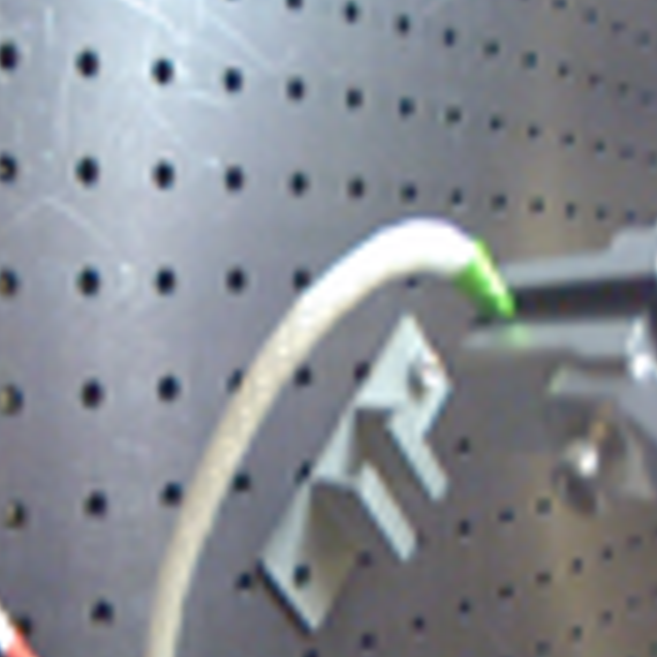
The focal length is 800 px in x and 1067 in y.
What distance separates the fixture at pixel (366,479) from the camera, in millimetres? 244 millimetres
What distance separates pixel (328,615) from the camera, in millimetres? 270 millimetres
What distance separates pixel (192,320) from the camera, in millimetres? 242 millimetres
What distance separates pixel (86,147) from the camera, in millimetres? 222 millimetres
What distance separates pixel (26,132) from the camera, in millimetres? 211 millimetres
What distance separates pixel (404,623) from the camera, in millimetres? 289 millimetres
